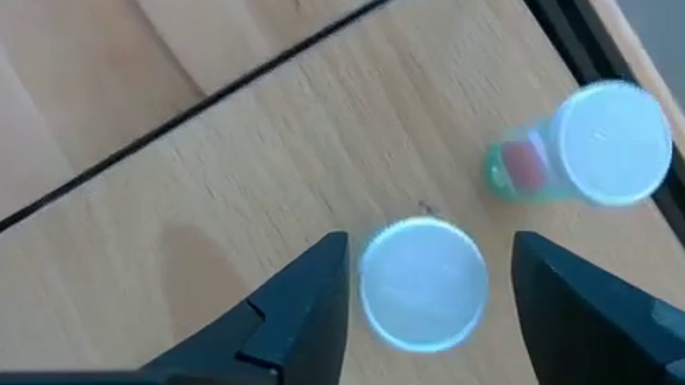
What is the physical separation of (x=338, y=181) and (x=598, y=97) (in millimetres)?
84

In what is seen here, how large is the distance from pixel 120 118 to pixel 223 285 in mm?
87

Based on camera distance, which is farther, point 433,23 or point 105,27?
point 105,27

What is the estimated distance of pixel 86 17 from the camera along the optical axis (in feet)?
0.70

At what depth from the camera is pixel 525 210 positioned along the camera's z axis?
6.70 inches

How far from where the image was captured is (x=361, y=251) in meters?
0.17

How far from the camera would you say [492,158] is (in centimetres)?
16.6

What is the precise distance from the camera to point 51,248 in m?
0.17

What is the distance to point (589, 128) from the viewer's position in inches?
4.32

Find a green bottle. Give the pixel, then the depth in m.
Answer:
[612,146], 0.110 m

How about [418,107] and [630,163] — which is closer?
[630,163]

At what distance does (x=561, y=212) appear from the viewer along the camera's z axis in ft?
0.56

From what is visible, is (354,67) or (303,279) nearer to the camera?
(303,279)

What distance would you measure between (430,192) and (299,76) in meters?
0.06

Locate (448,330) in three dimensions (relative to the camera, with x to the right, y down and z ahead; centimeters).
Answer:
(2.1, 2.7, 10.5)

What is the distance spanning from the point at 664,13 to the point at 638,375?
4.130ft

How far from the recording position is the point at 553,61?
17.2 cm

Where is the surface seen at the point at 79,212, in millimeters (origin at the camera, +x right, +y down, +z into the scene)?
(-78, 6, 168)
